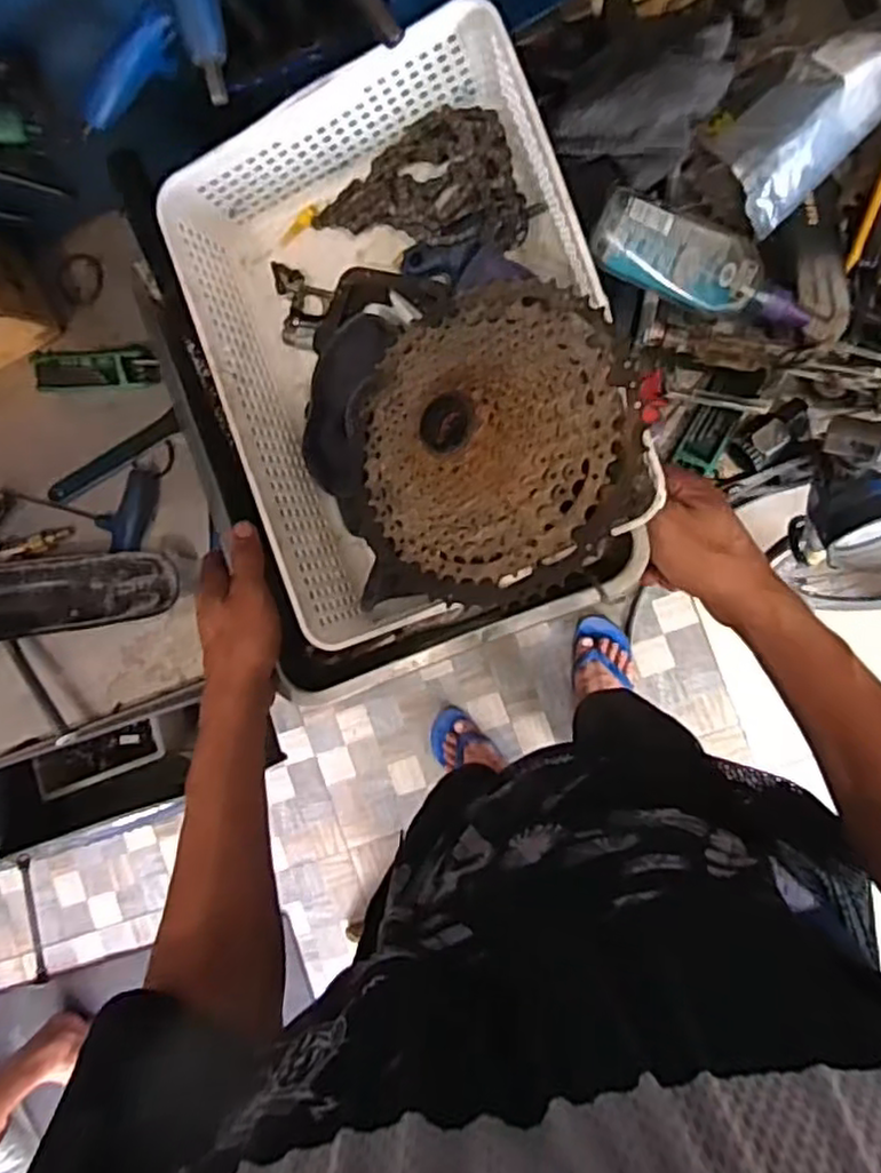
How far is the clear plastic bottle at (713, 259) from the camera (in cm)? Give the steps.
Endpoints: (593, 230), (810, 319)
True size ≈ 16.9 cm
Size in pixels = √((810 − 593)² + (319 − 230)²) = 235 px
Focal length ≈ 760 px
Depth = focal length × true size / size in pixels = 760 × 16.9 / 235 = 54.7 cm
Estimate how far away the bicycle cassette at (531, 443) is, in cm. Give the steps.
Endpoints: (491, 283), (489, 605)
True size ≈ 18.7 cm
Size in pixels = √((491 − 489)² + (605 − 283)²) = 322 px
Depth = focal length × true size / size in pixels = 760 × 18.7 / 322 = 44.1 cm
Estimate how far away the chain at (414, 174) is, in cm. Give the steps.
Endpoints: (320, 211), (528, 231)
True size ≈ 14.2 cm
Size in pixels = √((528 − 320)² + (231 − 211)²) = 209 px
Depth = focal length × true size / size in pixels = 760 × 14.2 / 209 = 51.6 cm
